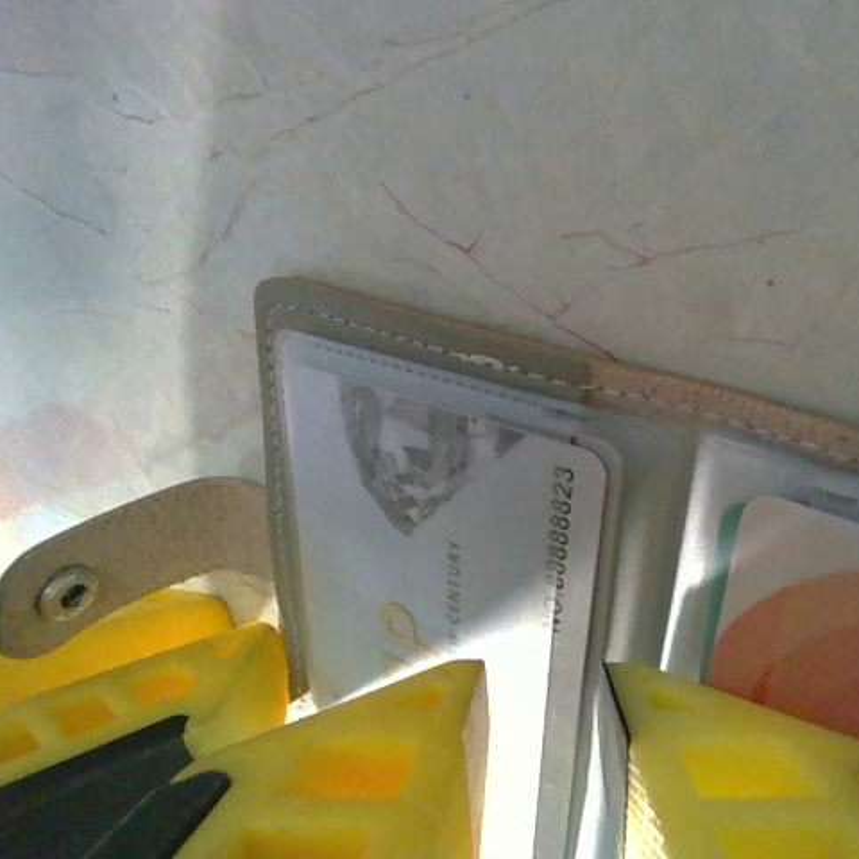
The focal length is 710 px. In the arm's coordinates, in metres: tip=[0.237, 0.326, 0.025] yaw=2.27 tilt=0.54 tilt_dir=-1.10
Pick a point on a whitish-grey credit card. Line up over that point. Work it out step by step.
Whitish-grey credit card: at (448, 527)
Where the gripper would land: (573, 662)
Offset right in the image ≈ -0.020 m
Offset up in the image ≈ 0.017 m
Image right, in the arm's axes = (cos(yaw), sin(yaw)) = (cos(2.27), sin(2.27)) = (-0.644, 0.765)
Image up, in the arm's axes = (-sin(yaw), cos(yaw)) = (-0.765, -0.644)
Move = offset right × image right + offset up × image up = -0.020 × (-0.644, 0.765) + 0.017 × (-0.765, -0.644) = (0.000, -0.026) m
Target = tip + move = (0.237, 0.326) + (0.000, -0.026) = (0.237, 0.300) m
Distance to move = √(0.000² + (-0.026)²) = 0.026 m
Lined up before moving (within 0.02 m)? 0.026 ≥ 0.02, so no
